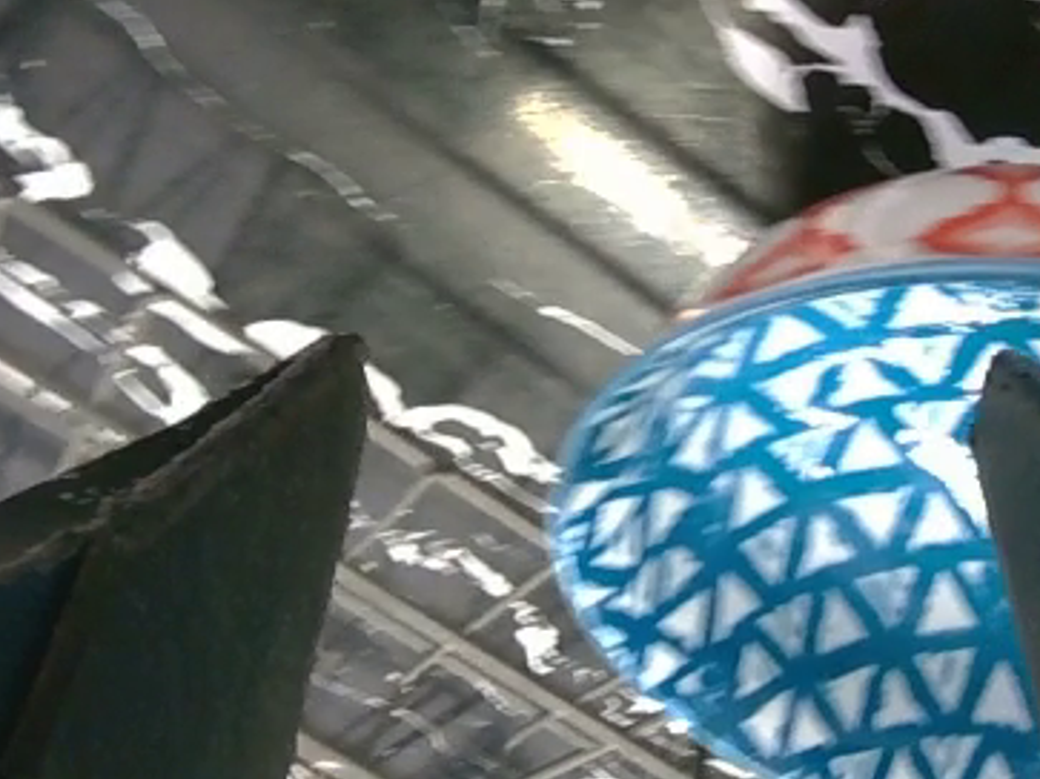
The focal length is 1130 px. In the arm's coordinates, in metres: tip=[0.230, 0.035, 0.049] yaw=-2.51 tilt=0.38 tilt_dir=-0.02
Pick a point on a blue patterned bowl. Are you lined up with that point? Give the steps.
Blue patterned bowl: at (889, 597)
Where the gripper would land: (662, 376)
Gap right in the image ~ 0.033 m
Gap up in the image ~ -0.054 m
Image right, in the arm's axes = (cos(yaw), sin(yaw)) = (cos(-2.51), sin(-2.51)) = (-0.807, -0.590)
Image up, in the arm's axes = (-sin(yaw), cos(yaw)) = (0.590, -0.807)
Move = gap right * image right + gap up * image up = 0.033 * (-0.807, -0.590) + (-0.054) * (0.590, -0.807) = (-0.058, 0.024) m
Target = tip + move = (0.230, 0.035) + (-0.058, 0.024) = (0.172, 0.059) m
Distance to move = sqrt((-0.058)**2 + 0.024**2) = 0.063 m
Lined up (within 0.02 m)? 0.063 >= 0.02, so no
